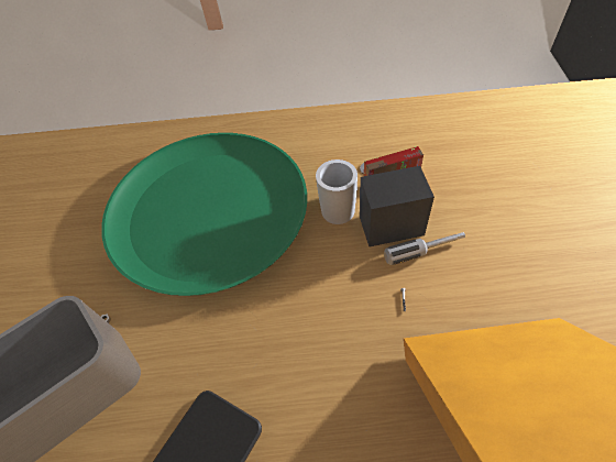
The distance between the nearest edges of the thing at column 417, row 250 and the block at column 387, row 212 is 10 millimetres.
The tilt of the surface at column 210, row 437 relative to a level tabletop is 0 deg.
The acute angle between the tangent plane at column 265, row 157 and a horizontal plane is 29 deg.
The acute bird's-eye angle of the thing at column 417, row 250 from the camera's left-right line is 15 deg.
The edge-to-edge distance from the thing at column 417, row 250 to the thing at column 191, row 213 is 101 millimetres.
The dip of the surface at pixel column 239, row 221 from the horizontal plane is 0 deg.
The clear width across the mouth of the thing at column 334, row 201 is 37 millimetres.
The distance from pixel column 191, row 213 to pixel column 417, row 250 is 284 millimetres.
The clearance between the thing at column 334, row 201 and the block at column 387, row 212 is 5 millimetres.
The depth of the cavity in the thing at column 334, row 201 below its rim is 63 millimetres.
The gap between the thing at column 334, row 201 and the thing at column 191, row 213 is 15 millimetres.
